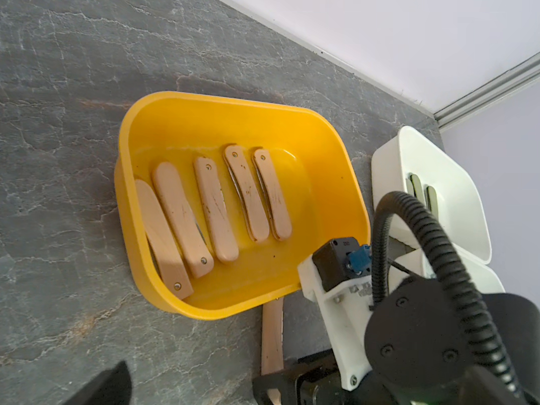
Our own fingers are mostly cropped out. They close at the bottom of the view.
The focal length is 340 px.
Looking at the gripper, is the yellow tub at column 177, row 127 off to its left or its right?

Pretty sure it's left.

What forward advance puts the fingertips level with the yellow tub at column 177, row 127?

Roughly 9.1 in.

